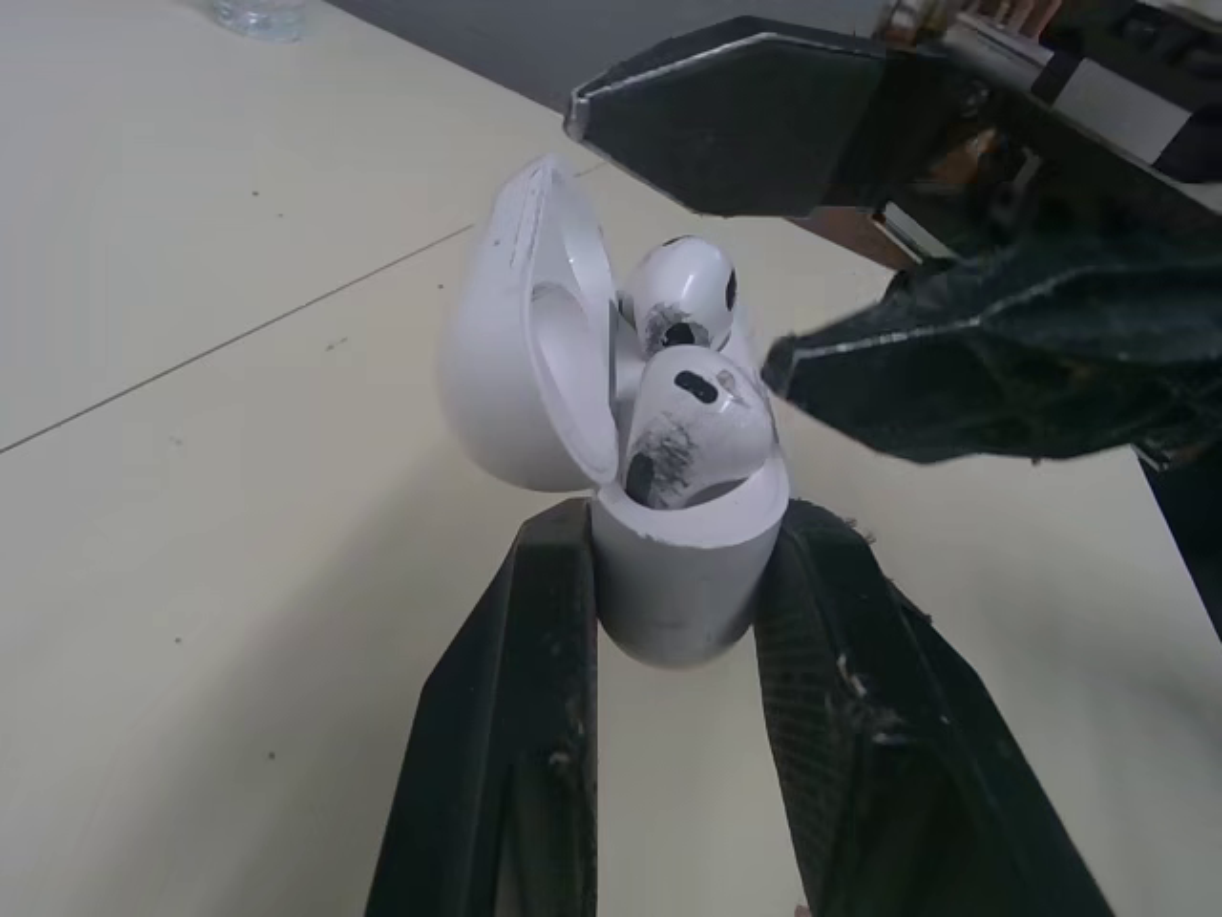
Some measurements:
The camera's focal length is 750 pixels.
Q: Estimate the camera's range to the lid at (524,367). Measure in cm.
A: 6.5 centimetres
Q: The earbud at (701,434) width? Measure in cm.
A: 1.4 centimetres
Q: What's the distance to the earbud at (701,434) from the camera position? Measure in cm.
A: 7.1 centimetres
